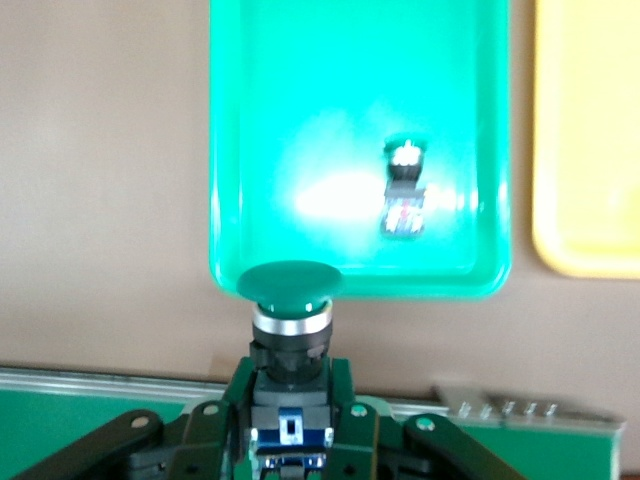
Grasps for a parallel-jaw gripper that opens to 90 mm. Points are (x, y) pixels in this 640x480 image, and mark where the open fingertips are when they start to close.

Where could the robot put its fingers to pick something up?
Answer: [[373, 185], [435, 190]]

